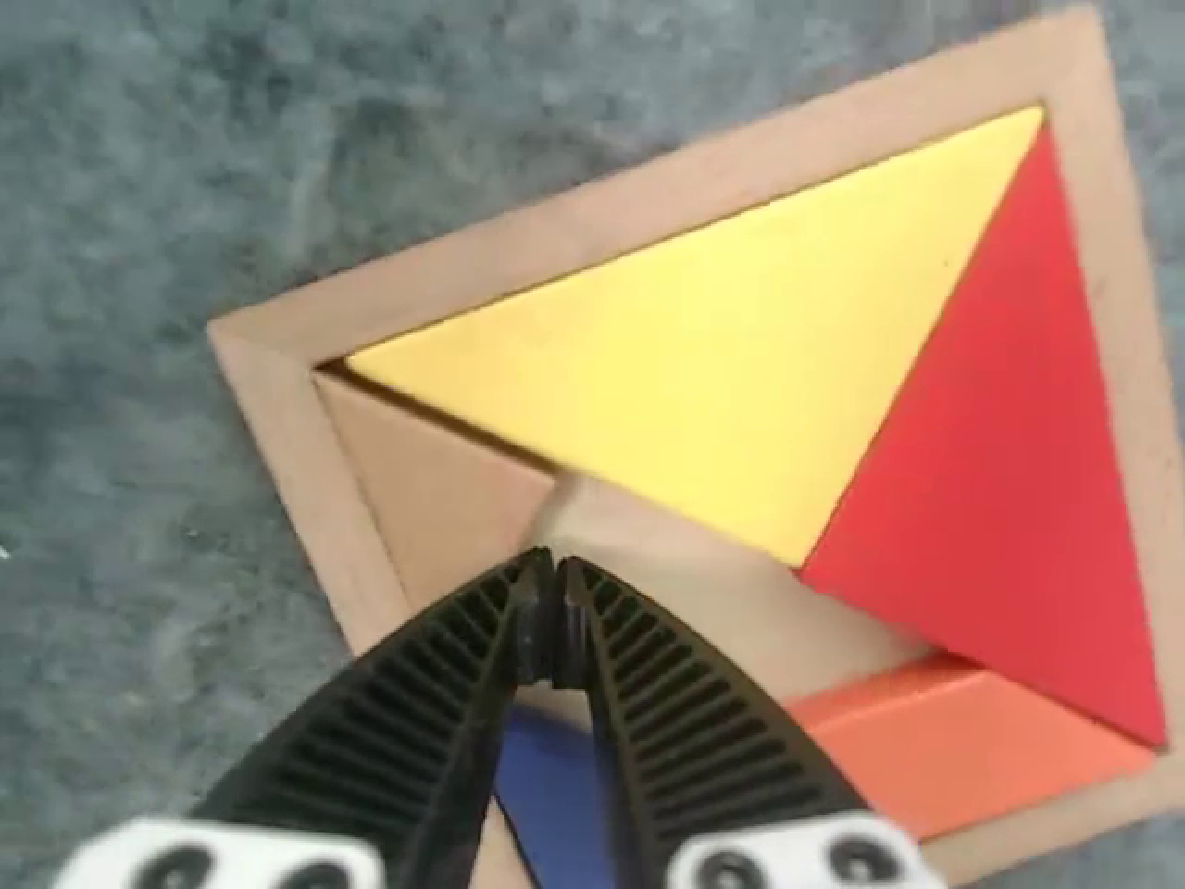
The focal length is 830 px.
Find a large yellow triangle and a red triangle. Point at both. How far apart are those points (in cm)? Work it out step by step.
Large yellow triangle: at (717, 371), depth ≈ 11.2 cm
Red triangle: at (976, 532), depth ≈ 12.0 cm
Offset in the image plane ≈ 4.4 cm
Depth offset = 12.0 - 11.2 = 0.8 cm
Total distance = √(offset in the image plane² + depth offset²) = √(4.4² + 0.8²) = 4.5 cm
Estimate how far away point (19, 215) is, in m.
0.107
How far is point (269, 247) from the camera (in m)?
0.110
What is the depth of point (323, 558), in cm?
11.6
